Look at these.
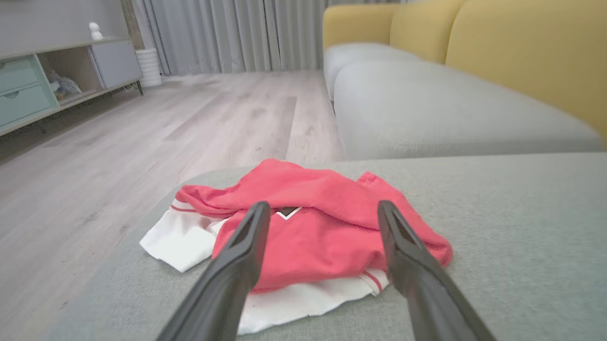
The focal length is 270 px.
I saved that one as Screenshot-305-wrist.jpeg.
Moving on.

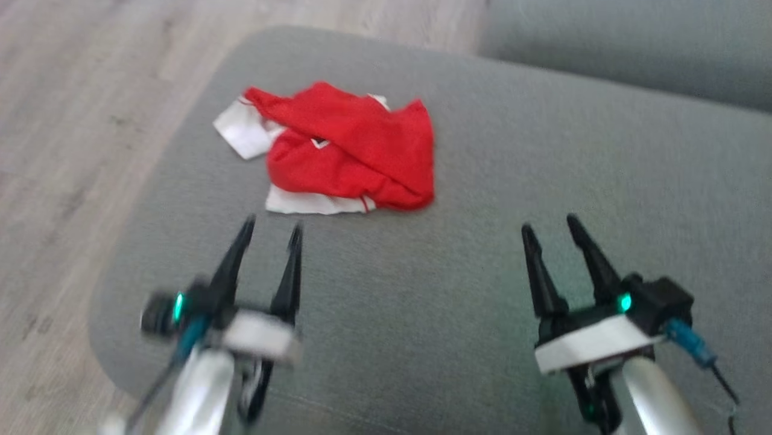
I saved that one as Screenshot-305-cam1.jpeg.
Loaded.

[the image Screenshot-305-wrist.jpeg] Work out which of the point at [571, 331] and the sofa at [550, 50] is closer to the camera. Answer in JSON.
{"result": "point at [571, 331]"}
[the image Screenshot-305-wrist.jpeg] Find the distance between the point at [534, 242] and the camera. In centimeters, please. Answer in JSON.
{"result_cm": 23.0}
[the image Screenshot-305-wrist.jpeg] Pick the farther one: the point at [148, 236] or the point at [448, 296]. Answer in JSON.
{"result": "point at [148, 236]"}
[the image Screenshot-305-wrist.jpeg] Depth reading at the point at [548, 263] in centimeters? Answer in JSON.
{"result_cm": 20.9}
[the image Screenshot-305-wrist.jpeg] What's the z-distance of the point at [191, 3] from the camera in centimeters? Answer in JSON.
{"result_cm": 324.5}
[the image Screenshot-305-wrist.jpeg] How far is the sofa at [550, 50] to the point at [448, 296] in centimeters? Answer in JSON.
{"result_cm": 109.5}
